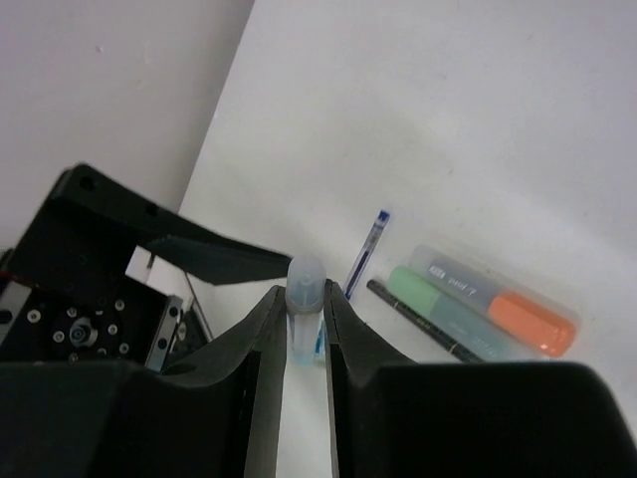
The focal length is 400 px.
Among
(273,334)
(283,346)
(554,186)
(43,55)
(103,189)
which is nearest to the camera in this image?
(273,334)

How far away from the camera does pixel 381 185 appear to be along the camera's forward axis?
34.7 cm

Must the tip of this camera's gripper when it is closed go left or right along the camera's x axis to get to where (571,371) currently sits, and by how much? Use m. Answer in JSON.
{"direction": "right", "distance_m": 0.027}

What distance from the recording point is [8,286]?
175mm

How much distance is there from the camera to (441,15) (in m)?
0.316

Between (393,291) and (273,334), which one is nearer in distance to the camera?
(273,334)

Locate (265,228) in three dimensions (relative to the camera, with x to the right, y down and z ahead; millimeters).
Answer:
(-67, -16, 483)

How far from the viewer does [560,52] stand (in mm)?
243

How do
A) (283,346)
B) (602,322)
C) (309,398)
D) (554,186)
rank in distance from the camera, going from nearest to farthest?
(283,346) < (602,322) < (554,186) < (309,398)

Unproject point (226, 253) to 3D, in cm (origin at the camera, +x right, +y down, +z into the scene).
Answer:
(-4.8, 0.6, 20.3)

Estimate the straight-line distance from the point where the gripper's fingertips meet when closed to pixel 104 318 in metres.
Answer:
0.126

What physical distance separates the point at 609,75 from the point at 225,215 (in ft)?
1.515

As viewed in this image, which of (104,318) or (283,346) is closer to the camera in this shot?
(283,346)

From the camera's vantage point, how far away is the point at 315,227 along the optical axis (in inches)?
16.15

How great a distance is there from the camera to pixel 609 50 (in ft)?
0.733

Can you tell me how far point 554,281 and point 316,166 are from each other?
0.257 metres

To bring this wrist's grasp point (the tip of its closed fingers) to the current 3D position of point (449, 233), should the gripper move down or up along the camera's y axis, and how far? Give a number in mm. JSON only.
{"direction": "up", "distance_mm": 25}

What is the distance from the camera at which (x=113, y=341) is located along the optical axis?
21.0 cm

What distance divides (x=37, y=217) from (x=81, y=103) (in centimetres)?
50.4

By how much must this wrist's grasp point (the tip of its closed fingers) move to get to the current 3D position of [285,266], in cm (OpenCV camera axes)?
(-1.3, -0.6, 5.6)

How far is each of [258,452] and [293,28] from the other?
0.504m

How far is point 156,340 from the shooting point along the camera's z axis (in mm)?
225

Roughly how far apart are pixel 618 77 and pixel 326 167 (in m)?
0.247

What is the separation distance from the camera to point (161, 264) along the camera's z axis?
2.442ft

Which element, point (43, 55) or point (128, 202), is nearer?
point (128, 202)

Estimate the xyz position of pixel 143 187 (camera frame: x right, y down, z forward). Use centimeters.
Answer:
(-31.7, -9.7, 70.3)
